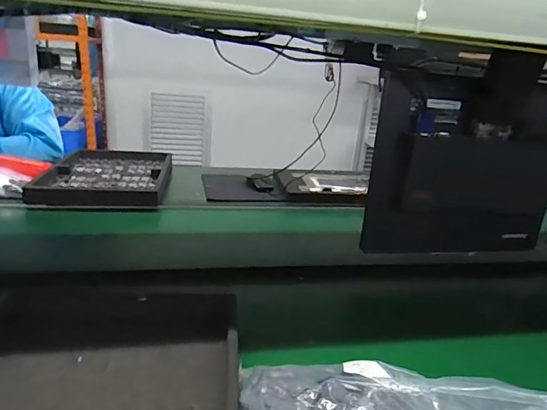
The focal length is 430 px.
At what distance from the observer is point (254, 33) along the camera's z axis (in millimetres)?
876

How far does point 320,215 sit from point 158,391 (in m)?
0.74

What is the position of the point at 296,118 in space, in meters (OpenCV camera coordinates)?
(0.154, -0.581, 2.839)

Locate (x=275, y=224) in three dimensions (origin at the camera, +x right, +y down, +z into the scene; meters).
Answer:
(0.005, 0.049, 1.092)

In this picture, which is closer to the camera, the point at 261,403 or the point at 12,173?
the point at 261,403

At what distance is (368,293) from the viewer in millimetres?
835

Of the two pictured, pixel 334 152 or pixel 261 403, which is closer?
pixel 261 403

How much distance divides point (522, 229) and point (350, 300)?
0.36 meters

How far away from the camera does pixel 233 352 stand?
50.7 cm

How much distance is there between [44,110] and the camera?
1.34m

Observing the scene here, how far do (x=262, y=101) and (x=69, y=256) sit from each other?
1834mm

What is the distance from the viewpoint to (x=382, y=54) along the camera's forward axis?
2.857 feet

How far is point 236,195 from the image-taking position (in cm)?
113.1

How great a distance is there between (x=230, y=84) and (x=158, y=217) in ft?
6.56

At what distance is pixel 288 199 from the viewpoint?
1109 millimetres

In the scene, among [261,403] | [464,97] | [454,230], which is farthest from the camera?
[454,230]

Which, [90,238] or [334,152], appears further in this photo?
[334,152]

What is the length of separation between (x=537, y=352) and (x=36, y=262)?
134.2 cm

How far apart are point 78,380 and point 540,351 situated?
0.62 meters

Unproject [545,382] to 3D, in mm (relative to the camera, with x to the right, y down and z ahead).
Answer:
(384, 250, 594)

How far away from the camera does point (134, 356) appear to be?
519mm

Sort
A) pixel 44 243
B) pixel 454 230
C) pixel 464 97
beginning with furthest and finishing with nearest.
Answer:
pixel 44 243, pixel 454 230, pixel 464 97

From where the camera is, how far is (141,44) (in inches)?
104.99
